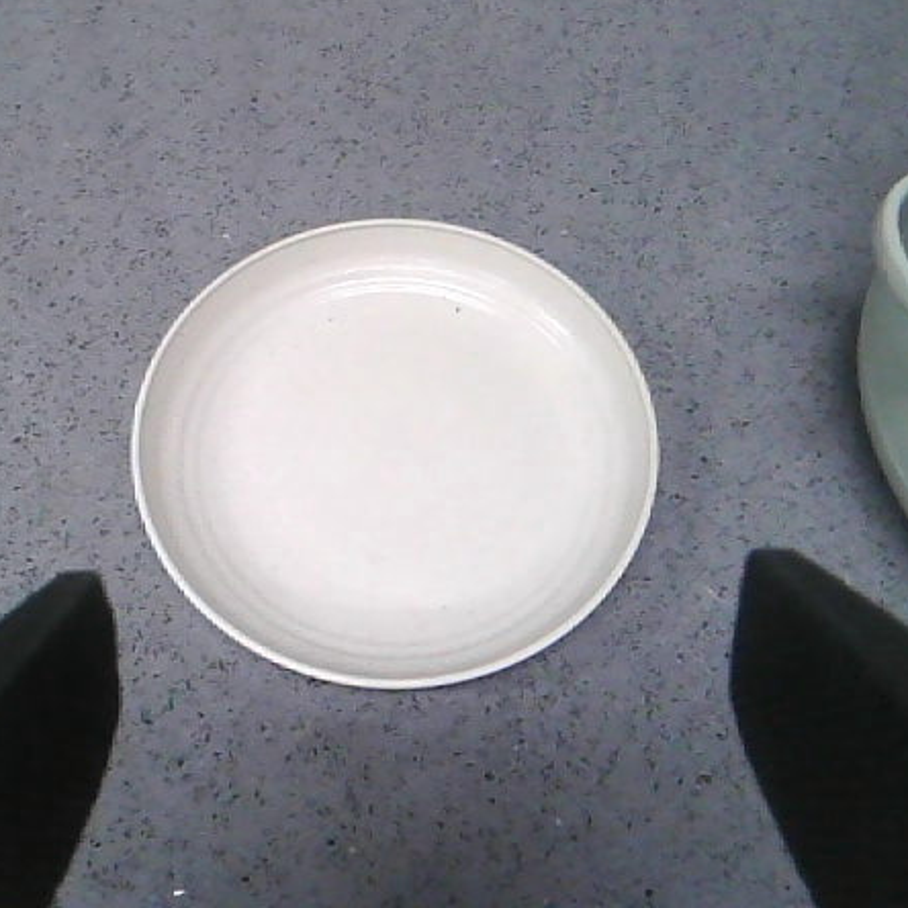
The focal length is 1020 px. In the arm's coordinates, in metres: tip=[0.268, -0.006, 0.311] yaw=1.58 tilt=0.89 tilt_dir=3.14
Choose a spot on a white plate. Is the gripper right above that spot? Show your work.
White plate: at (397, 448)
Spot straight below the gripper: (394, 835)
Offset right in the picture ~ -0.001 m
Offset up in the picture ~ 0.137 m
Picture right, in the arm's axes = (cos(yaw), sin(yaw)) = (cos(1.58), sin(1.58)) = (-0.009, 1.000)
Picture up, in the arm's axes = (-sin(yaw), cos(yaw)) = (-1.000, -0.009)
Move = offset right * picture right + offset up * picture up = -0.001 * (-0.009, 1.000) + 0.137 * (-1.000, -0.009) = (-0.137, -0.002) m
Target = tip + move = (0.268, -0.006) + (-0.137, -0.002) = (0.131, -0.008) m
Distance to move = sqrt((-0.137)**2 + (-0.002)**2) = 0.137 m
Lined up (within 0.02 m)? 0.137 >= 0.02, so no
